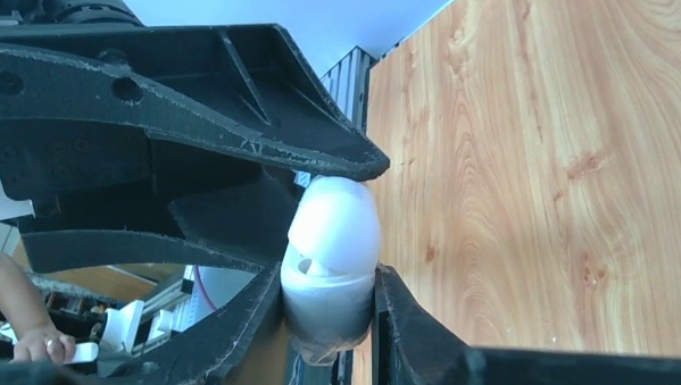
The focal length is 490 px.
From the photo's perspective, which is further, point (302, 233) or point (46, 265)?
point (46, 265)

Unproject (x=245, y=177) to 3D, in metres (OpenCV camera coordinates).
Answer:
(-0.041, -0.006, 0.212)

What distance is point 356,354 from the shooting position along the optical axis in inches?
20.64

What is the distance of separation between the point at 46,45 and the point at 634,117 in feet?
1.266

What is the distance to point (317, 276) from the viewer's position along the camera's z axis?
0.114 m

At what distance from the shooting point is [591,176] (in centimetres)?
38.3

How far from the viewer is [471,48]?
0.574 m

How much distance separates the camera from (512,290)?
400 millimetres

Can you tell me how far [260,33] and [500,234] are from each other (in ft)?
1.041

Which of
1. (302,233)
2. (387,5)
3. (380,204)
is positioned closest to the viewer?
(302,233)

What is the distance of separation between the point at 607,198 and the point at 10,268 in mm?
1161

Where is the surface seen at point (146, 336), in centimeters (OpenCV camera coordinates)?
(-47.8, 35.6, 118.3)

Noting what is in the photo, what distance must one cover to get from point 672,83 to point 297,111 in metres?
0.327

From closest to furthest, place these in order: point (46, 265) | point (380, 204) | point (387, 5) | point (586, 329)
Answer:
point (46, 265) → point (586, 329) → point (380, 204) → point (387, 5)

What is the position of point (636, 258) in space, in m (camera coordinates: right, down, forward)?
(0.204, 0.046, 0.330)

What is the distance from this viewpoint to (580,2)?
1.523 feet

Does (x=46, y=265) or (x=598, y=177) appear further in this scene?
(x=598, y=177)

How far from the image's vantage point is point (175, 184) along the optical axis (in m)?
0.198

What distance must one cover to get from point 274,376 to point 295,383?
0.518 m

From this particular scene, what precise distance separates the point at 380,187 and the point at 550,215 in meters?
0.249

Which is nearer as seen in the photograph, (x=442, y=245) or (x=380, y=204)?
(x=442, y=245)

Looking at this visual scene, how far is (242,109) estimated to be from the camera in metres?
0.161

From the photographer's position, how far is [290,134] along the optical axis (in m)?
0.153
